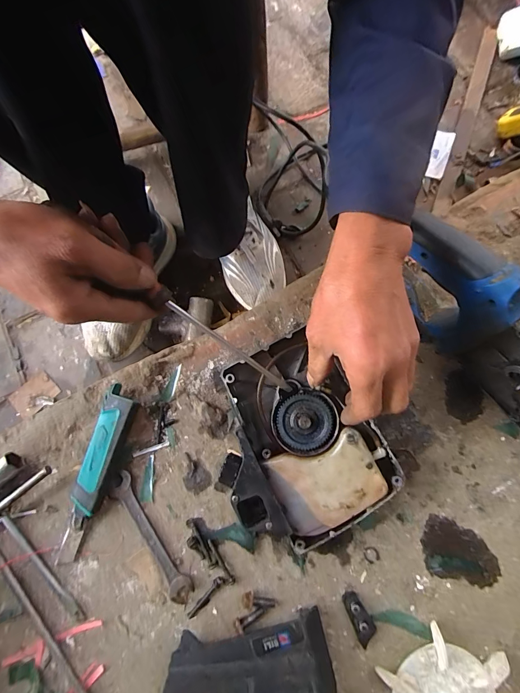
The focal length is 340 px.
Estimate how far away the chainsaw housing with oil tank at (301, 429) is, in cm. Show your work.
Edges: (238, 362), (340, 535)
Physical span parallel to the image plane ≈ 20.7 cm
Span in pixels = √((340 − 238)² + (535 − 362)²) = 201 px
Depth = focal length × physical span ÷ span in pixels = 340 × 20.7 ÷ 201 = 35.0 cm
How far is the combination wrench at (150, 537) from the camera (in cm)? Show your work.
Edges: (117, 476), (187, 601)
Physical span parallel to the image plane ≈ 14.9 cm
Span in pixels = √((187 − 117)² + (601 − 476)²) = 143 px
Depth = focal length × physical span ÷ span in pixels = 340 × 14.9 ÷ 143 = 35.4 cm
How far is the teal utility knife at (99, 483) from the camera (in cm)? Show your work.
Edges: (120, 383), (58, 563)
Physical span parallel to the image plane ≈ 20.1 cm
Span in pixels = √((120 − 58)² + (563 − 383)²) = 190 px
Depth = focal length × physical span ÷ span in pixels = 340 × 20.1 ÷ 190 = 36.0 cm
